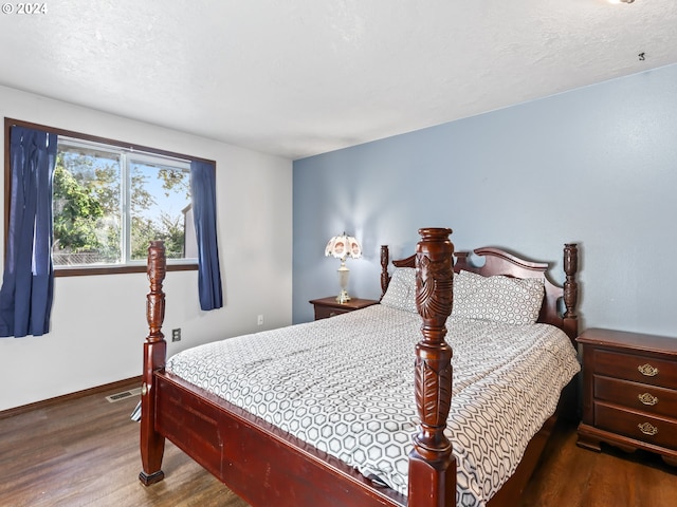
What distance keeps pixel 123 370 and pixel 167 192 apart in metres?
1.65

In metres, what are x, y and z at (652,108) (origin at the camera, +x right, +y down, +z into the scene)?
(2.02, -0.94, 2.33)

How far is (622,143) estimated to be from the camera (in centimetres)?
243

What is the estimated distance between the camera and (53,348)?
2.74 meters

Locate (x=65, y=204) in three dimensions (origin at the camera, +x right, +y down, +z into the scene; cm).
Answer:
(-214, -39, 284)

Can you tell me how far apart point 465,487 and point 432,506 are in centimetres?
15

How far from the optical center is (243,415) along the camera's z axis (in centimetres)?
137

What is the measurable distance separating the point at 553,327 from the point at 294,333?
1750 mm

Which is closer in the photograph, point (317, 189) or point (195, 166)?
point (195, 166)

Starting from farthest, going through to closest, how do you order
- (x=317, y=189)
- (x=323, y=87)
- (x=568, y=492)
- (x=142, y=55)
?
(x=317, y=189) → (x=323, y=87) → (x=142, y=55) → (x=568, y=492)

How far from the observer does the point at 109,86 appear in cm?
247

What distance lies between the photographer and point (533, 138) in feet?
9.16

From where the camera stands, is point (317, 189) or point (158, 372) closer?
point (158, 372)

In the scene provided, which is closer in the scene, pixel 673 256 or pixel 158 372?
pixel 158 372

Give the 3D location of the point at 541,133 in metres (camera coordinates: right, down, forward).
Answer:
(1.54, -0.92, 2.76)

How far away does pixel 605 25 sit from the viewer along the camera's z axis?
185 cm

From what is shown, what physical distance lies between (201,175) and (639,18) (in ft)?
11.2

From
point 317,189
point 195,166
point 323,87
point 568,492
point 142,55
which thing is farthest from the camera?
point 317,189

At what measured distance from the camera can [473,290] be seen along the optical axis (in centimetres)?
276

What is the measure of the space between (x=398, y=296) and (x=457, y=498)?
7.33 feet

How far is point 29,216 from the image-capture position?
2580 mm

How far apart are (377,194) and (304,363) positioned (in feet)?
8.01

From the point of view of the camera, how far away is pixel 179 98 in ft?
8.84
